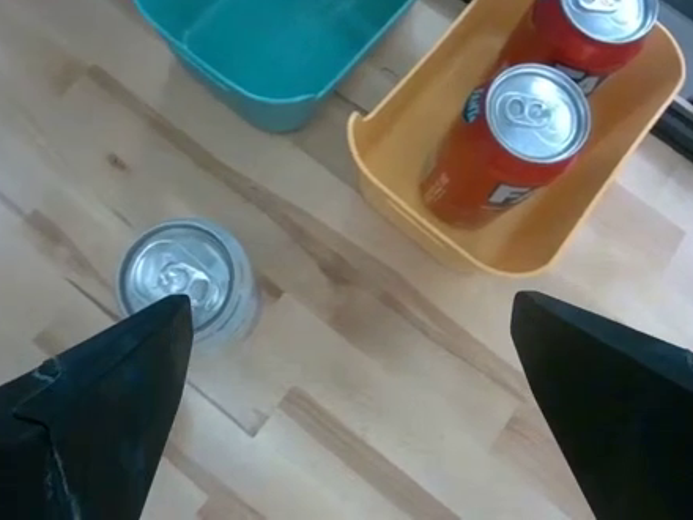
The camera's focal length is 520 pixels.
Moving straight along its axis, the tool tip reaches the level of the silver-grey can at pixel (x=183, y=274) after 11.8 centimeters.
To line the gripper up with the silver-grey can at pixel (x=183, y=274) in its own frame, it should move 7.2 centimeters left and 4.4 centimeters down.
